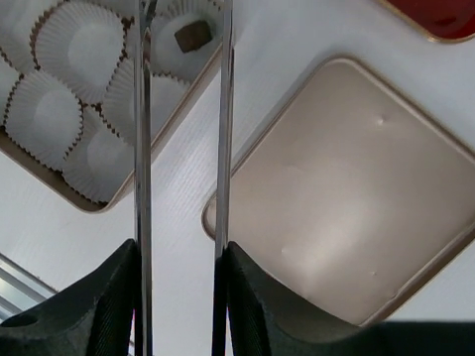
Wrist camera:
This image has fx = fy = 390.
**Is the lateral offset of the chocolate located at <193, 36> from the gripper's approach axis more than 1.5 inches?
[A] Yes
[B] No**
B

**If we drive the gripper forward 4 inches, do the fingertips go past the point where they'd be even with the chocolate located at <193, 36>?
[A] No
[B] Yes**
A

